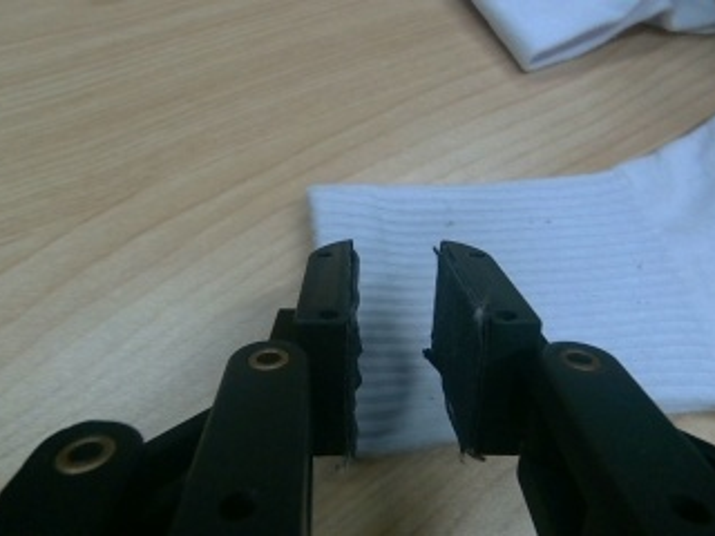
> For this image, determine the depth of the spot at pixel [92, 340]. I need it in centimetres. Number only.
12.1
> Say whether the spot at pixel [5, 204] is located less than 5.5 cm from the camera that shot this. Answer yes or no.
no
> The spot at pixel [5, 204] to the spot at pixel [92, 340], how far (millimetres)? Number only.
53
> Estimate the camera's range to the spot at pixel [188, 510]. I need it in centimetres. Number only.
4.7
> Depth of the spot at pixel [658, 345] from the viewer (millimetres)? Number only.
124
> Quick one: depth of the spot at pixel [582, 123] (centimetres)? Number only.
16.3
